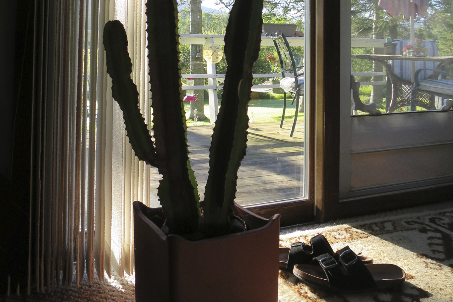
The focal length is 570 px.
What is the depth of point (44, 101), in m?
1.312
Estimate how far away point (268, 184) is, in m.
1.805
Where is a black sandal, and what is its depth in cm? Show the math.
Pixel: (348, 273)
Edge pixels: (293, 270), (405, 277)
Apparent size = √((405 − 293)² + (277 − 270)²) = 112 px
True size ≈ 27.0 cm
Distance = focal length × true size / apparent size = 570 × 27.0 / 112 = 137.4 cm
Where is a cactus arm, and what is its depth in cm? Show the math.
Pixel: (126, 90)
Edge pixels: (108, 22), (149, 163)
Apparent size = √((149 − 108)² + (163 − 22)²) = 147 px
True size ≈ 29.9 cm
Distance = focal length × true size / apparent size = 570 × 29.9 / 147 = 115.9 cm
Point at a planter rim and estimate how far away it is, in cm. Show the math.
Pixel: (176, 236)
Edge pixels: (136, 213), (276, 219)
Apparent size = √((276 − 136)² + (219 − 213)²) = 140 px
True size ≈ 28.4 cm
Distance = focal length × true size / apparent size = 570 × 28.4 / 140 = 115.6 cm
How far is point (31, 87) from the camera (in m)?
1.310
